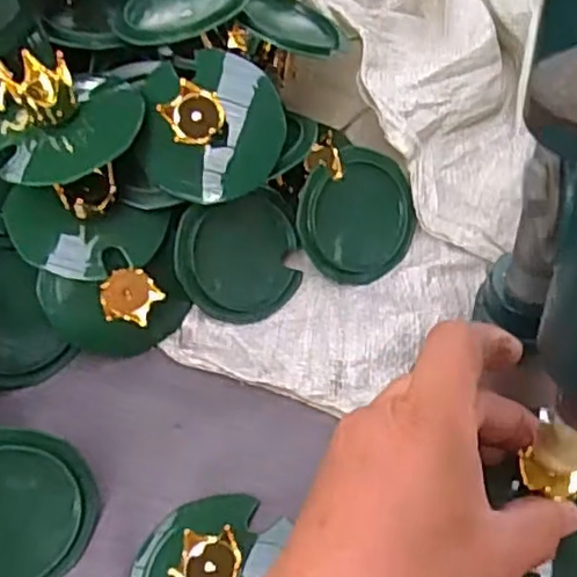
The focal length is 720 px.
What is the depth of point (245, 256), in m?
0.39
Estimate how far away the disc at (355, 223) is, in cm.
41.5
